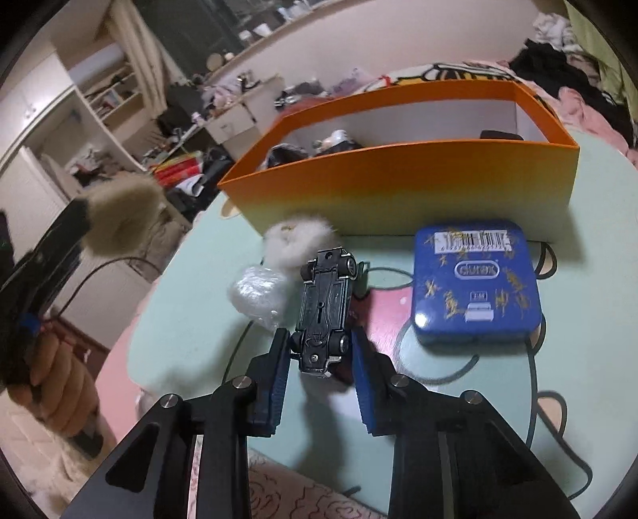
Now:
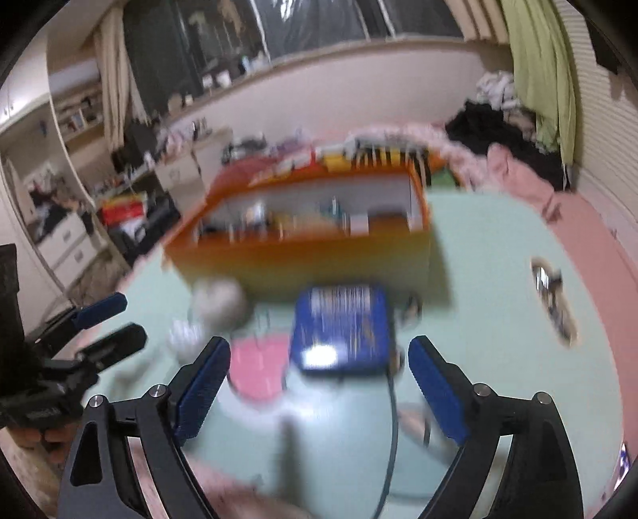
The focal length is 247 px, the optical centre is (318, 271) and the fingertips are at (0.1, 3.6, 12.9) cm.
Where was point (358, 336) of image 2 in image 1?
[503, 290]
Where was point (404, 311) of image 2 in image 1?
[540, 264]
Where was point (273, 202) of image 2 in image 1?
[354, 125]
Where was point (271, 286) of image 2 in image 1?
[368, 228]
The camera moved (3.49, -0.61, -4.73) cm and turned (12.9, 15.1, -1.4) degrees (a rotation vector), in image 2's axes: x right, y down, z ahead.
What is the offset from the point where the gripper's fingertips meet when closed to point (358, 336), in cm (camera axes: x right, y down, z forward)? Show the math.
In image 1: (503, 290)
Lens distortion: too large to triangulate
Depth by eye ~ 14.8 cm
Right of the camera ~ 2.4 cm
Down from the camera ~ 4.1 cm
Offset = (right, down, depth) - fingertips = (2.4, 4.1, 14.8) - (0.1, 3.6, 12.9) = (2.3, 0.5, 1.9) cm
Between the fingers? no
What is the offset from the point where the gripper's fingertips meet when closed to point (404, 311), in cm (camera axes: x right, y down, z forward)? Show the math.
In image 1: (540, 264)
Lens distortion: too large to triangulate
Depth by eye ~ 17.8 cm
Right of the camera ~ 6.5 cm
Down from the camera ~ 3.1 cm
Offset = (right, down, depth) - fingertips = (6.5, 3.1, 17.8) - (0.1, 3.6, 12.9) = (6.4, -0.5, 4.9) cm
Between the fingers? no
